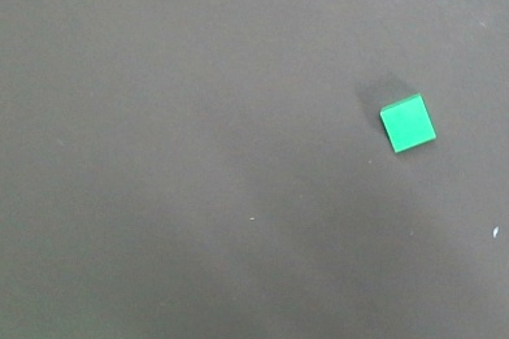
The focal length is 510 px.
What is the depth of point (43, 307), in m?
0.56
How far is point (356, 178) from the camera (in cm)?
46.0
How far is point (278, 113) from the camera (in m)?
0.46
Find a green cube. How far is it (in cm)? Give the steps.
Location: (405, 117)
Edge pixels: (399, 101), (416, 145)
Apparent size = √((416 - 399)² + (145 - 101)²) = 47 px
Actual size ≈ 3.8 cm
Depth = focal length · actual size / apparent size = 510 · 3.8 / 47 = 41.2 cm
